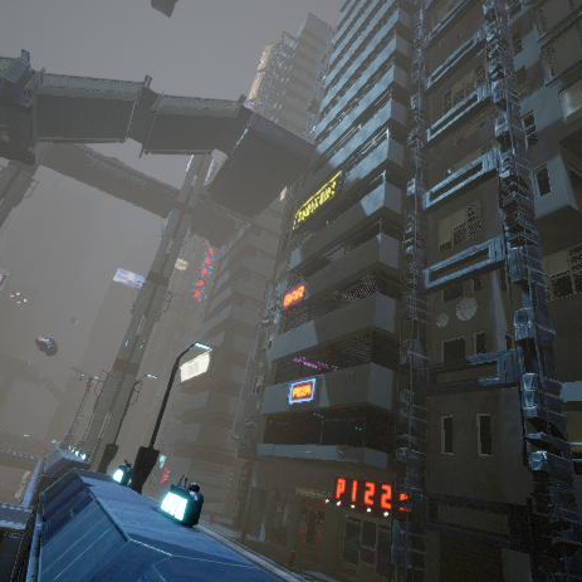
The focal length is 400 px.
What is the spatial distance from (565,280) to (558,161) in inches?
173

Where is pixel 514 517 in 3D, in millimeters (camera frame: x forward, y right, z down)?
(10536, 5422, 5481)

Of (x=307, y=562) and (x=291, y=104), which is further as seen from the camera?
(x=291, y=104)

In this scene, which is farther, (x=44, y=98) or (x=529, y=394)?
(x=44, y=98)

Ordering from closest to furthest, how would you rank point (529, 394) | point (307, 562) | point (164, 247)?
point (529, 394) < point (307, 562) < point (164, 247)

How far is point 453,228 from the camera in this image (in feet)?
61.5

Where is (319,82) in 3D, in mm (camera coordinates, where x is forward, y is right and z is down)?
(41426, 2958, -22048)

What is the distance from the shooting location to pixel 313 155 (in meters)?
30.0

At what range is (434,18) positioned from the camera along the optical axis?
27611mm

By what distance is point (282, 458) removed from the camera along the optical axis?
19805 millimetres

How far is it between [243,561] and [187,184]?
44.5 m

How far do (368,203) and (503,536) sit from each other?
46.4ft

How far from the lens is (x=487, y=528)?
42.7ft

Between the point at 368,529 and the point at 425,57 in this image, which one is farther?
the point at 425,57

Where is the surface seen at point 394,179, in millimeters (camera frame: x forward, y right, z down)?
(20654, 5208, -5785)

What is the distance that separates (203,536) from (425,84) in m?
23.2

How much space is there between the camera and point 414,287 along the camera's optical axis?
53.6 feet

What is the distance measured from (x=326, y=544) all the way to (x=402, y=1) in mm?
32679

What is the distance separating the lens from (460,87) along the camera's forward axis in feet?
73.0

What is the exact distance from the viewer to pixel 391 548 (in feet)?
42.7

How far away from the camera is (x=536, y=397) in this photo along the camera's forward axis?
10750mm

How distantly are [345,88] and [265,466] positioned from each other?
2736 centimetres

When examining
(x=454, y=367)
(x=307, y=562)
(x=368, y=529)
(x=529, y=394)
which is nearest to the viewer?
(x=529, y=394)
